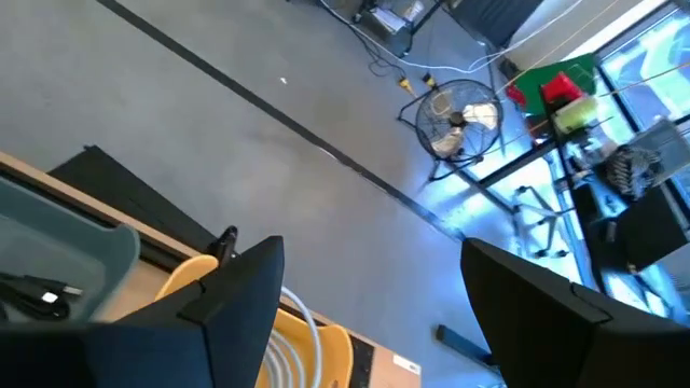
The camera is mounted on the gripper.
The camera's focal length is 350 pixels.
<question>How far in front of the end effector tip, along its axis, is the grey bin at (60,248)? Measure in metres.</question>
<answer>About 0.194 m</answer>
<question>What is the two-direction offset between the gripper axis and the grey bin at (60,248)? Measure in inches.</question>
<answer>11.0 in to the left, 4.4 in down</answer>
